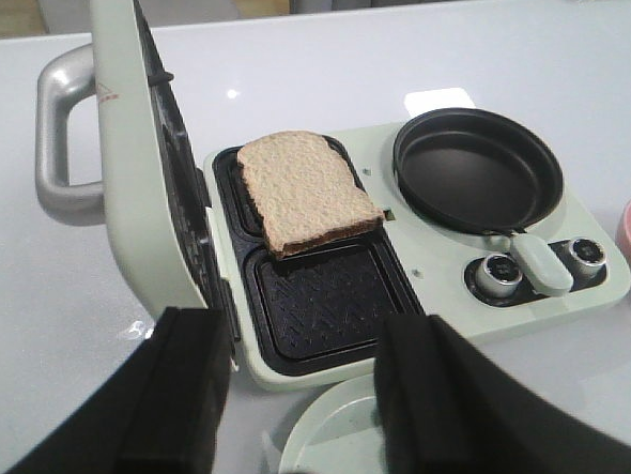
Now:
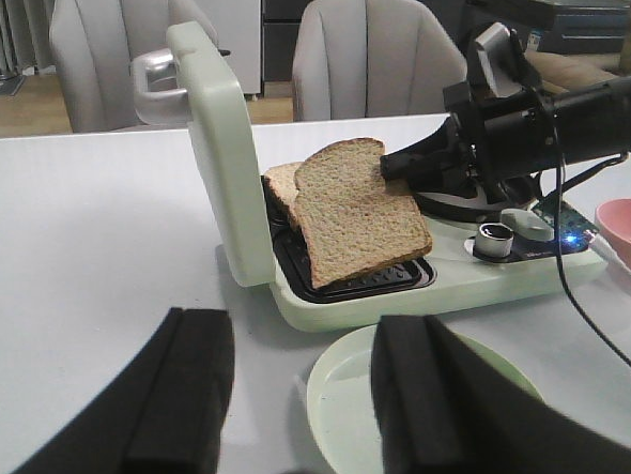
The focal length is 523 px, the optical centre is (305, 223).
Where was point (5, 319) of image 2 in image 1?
out of view
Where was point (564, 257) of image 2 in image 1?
[575, 293]
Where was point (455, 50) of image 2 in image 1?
out of view
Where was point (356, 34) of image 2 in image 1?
out of view
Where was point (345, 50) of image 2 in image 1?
out of view
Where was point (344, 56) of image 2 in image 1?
out of view
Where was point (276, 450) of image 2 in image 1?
out of view
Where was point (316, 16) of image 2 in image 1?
out of view
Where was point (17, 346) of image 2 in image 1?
out of view
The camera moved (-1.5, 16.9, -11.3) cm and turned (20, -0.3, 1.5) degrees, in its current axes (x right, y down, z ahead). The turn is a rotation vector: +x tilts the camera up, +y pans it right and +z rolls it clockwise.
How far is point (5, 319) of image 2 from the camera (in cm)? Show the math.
In image 1: out of view, so can't triangulate
Depth by eye ≈ 48.3 cm
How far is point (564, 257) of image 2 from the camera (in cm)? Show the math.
In image 1: (575, 293)
Lens distortion: small
With the camera's turn undone = (575, 293) rotated by (-20, 0.3, -1.5) degrees = (615, 489)
Shift in y = 489 - 257 = 232 px
Pixels from centre = 489 - 223 = 266 px
Depth = (focal length × move down - pixels from centre × move ahead) / shift = (523 × 16.9 - 266 × (-11.3)) / 232 = (8838.7 - (-3005.8)) / 232 = 11844.5 / 232 = 51.1 cm
